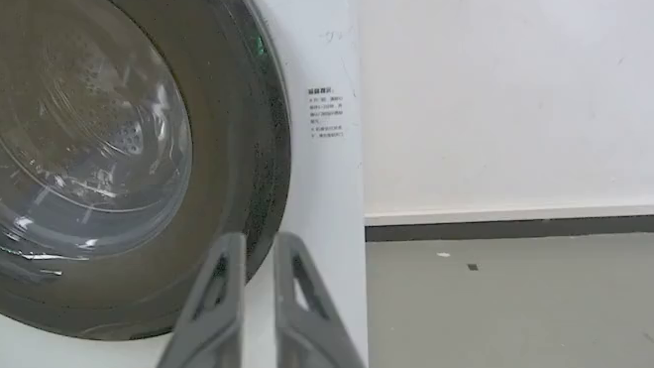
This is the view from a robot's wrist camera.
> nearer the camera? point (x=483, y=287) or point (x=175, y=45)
Pretty sure it's point (x=175, y=45).
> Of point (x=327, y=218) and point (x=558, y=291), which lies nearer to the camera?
Pretty sure it's point (x=327, y=218).
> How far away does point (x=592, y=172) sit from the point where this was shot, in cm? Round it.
Its depth is about 100 cm.
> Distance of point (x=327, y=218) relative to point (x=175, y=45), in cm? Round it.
Somewhere around 21 cm.
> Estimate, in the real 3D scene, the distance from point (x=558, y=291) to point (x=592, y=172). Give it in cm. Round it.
Around 25 cm.
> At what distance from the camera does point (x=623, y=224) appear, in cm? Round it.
It's 105 cm away.
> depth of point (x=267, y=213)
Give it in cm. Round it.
Approximately 44 cm.
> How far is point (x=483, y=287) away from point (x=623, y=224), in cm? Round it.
It comes to 33 cm.
